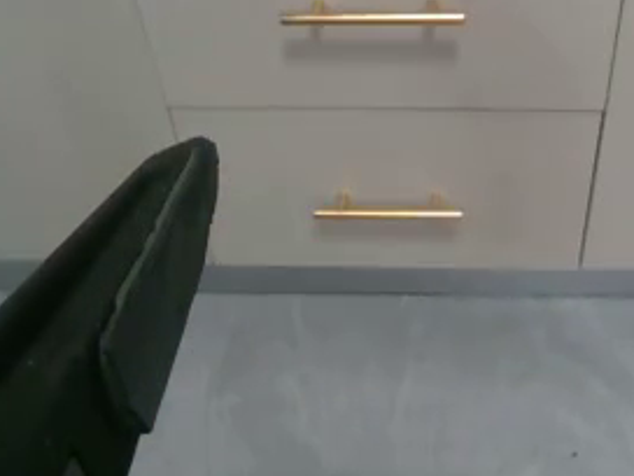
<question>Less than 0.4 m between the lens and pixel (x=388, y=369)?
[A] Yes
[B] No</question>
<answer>B</answer>
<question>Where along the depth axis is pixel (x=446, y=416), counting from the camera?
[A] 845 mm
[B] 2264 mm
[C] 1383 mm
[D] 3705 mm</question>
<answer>A</answer>
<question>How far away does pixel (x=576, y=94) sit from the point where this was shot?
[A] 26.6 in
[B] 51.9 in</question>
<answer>A</answer>
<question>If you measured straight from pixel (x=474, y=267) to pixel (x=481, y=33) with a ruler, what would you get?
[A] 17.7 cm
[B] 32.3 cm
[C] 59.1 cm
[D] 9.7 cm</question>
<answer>B</answer>
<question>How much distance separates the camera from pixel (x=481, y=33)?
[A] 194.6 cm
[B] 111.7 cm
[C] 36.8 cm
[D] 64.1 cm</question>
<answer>D</answer>
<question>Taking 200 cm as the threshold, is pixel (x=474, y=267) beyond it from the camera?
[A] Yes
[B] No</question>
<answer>B</answer>
